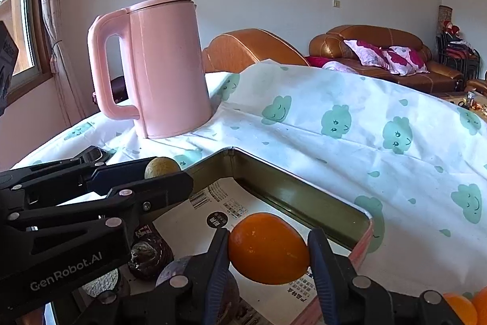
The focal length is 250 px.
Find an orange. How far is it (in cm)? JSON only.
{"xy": [268, 250], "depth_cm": 10.5}
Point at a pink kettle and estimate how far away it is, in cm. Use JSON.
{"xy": [157, 31], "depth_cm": 27.2}
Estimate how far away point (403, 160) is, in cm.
27.2
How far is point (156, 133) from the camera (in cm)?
34.9
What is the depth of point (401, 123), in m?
0.302
